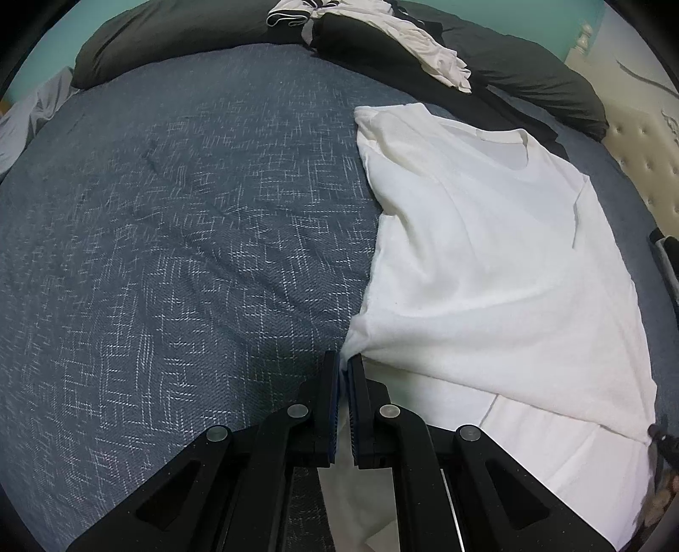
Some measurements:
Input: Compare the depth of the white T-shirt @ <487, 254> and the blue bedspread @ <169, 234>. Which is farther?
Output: The white T-shirt
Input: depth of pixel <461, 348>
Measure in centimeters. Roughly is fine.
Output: 13 cm
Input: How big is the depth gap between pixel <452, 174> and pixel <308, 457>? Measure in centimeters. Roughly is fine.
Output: 14 cm
